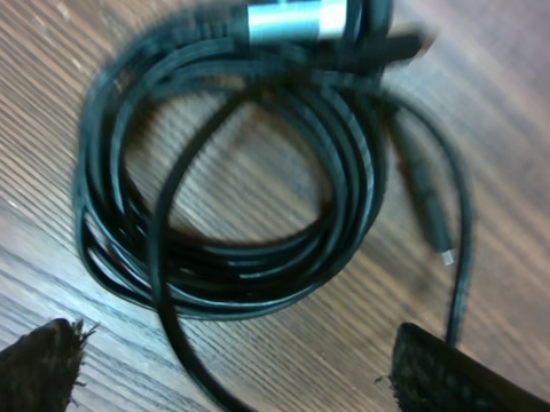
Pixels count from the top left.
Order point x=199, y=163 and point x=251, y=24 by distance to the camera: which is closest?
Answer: It's point x=251, y=24.
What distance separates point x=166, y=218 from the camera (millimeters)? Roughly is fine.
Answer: Point x=166, y=218 sits about 144 millimetres away.
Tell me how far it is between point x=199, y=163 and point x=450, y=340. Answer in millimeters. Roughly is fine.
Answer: I get 127 millimetres.
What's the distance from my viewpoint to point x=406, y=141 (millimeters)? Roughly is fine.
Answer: 144 millimetres from the camera.
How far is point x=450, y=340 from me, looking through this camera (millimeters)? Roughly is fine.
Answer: The depth is 162 millimetres.
